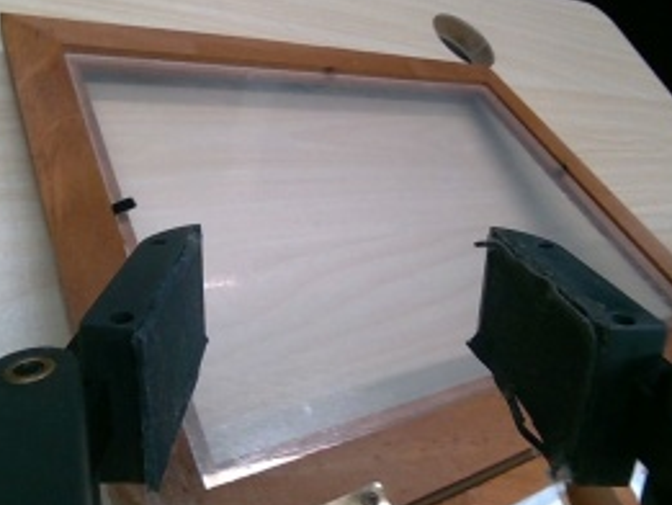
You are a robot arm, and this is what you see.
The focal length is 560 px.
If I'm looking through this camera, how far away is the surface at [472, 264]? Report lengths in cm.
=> 26.3 cm.
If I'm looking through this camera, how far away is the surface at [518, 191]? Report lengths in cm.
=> 31.0 cm.
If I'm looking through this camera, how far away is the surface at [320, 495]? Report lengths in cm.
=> 12.2 cm.
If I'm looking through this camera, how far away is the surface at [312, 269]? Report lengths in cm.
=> 21.6 cm.
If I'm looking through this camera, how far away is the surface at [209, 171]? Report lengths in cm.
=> 21.5 cm.
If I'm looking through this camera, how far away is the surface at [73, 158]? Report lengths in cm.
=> 15.8 cm.
